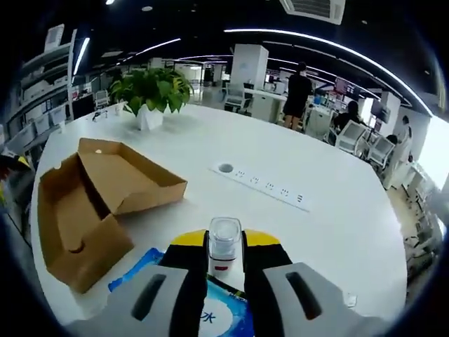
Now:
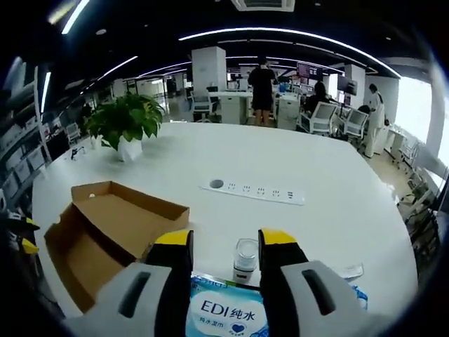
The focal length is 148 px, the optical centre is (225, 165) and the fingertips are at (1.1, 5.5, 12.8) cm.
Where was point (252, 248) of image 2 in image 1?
[230, 230]
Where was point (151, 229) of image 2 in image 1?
[140, 191]
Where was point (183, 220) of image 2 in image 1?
[177, 193]
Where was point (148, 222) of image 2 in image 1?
[143, 186]
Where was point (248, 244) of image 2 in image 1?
[225, 225]
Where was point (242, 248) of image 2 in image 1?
[217, 229]
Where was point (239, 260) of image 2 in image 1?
[214, 245]
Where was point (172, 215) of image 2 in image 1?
[166, 183]
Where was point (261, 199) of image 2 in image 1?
[267, 194]
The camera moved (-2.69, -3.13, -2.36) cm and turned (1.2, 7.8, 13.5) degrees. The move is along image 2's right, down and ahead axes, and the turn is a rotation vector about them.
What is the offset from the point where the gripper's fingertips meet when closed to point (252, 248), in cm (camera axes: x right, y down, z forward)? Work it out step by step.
In image 1: (230, 230)
Lens distortion: too large to triangulate
Depth ≈ 14.3 cm
Right of the camera ≈ 3.0 cm
Down from the camera ≈ 9.2 cm
Offset = (right, down, depth) - fingertips = (3.0, 9.2, 14.3) - (1.1, 5.5, 12.8) = (1.9, 3.7, 1.5) cm
Between the fingers? no
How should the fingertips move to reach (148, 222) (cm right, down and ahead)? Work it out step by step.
In image 1: (143, 186)
Lens distortion: too large to triangulate
Depth ≈ 28.0 cm
Right of the camera ≈ -17.1 cm
Down from the camera ≈ 12.5 cm
Offset = (right, down, depth) - fingertips = (-17.1, 12.5, 28.0) - (1.1, 5.5, 12.8) = (-18.2, 7.0, 15.2) cm
Between the fingers? no
